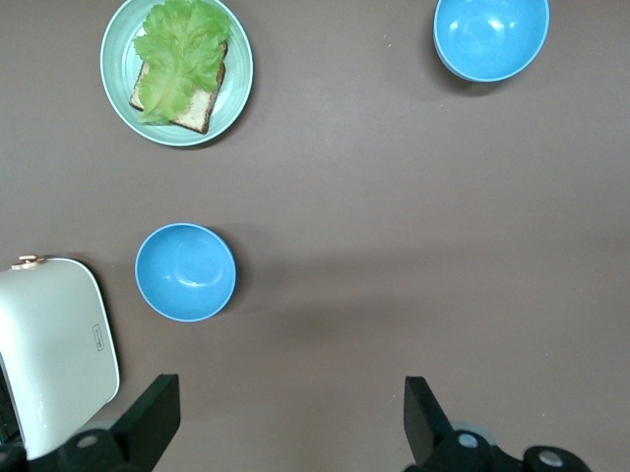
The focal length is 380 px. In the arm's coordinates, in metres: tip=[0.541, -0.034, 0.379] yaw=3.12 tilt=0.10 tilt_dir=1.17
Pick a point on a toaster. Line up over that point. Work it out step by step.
Toaster: at (57, 354)
Where the gripper would land: (321, 234)
Error right in the image ≈ -0.317 m
Error up in the image ≈ -0.123 m
Image right, in the arm's axes = (cos(yaw), sin(yaw)) = (cos(3.12), sin(3.12)) = (-1.000, 0.022)
Image up, in the arm's axes = (-sin(yaw), cos(yaw)) = (-0.022, -1.000)
Move = error right × image right + error up × image up = -0.317 × (-1.000, 0.022) + (-0.123) × (-0.022, -1.000) = (0.320, 0.116) m
New position = tip + move = (0.541, -0.034) + (0.320, 0.116) = (0.861, 0.082) m
Length of the move = √(0.320² + 0.116²) = 0.340 m
Lined up before moving (within 0.02 m)? 0.340 ≥ 0.02, so no
